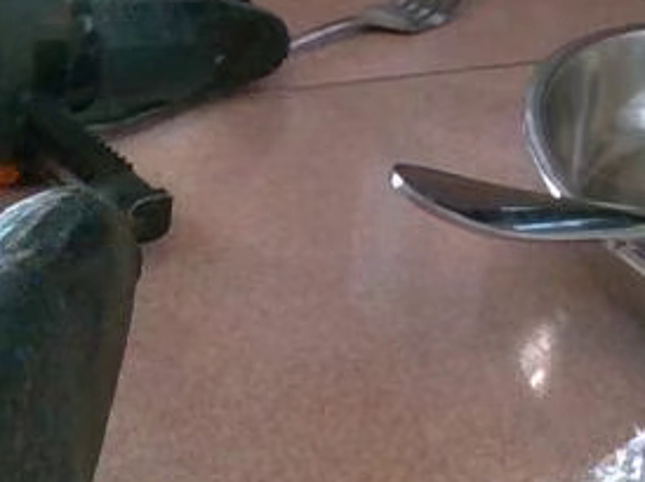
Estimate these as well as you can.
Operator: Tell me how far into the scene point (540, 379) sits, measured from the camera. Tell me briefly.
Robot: 196 mm, roughly.
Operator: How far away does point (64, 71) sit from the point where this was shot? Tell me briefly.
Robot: Somewhere near 226 mm.
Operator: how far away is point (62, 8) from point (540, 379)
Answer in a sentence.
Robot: My estimate is 137 mm.
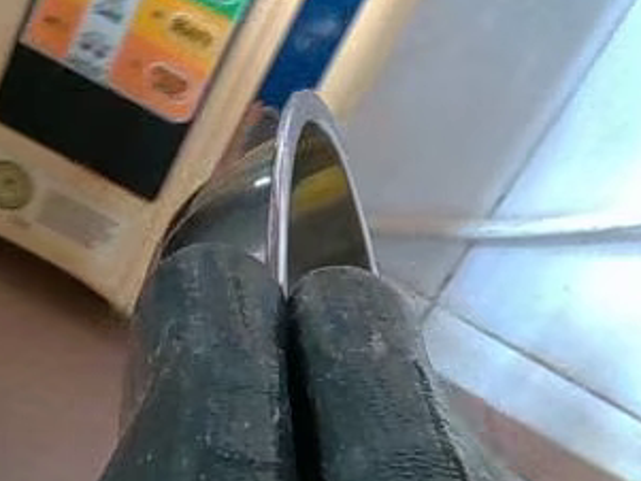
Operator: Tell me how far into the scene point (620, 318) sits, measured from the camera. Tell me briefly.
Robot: 491 mm, roughly.
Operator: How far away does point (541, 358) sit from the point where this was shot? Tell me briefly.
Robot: Somewhere near 502 mm.
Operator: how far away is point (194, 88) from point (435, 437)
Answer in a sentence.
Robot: My estimate is 254 mm.
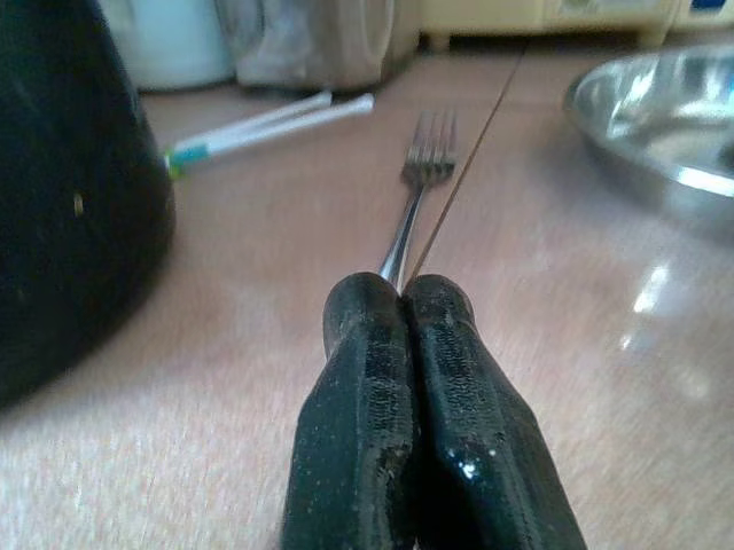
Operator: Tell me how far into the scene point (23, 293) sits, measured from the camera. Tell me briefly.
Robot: 127 mm, roughly.
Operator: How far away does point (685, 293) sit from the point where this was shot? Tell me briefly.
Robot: Somewhere near 141 mm.
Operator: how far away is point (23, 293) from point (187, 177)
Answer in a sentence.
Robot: My estimate is 122 mm.
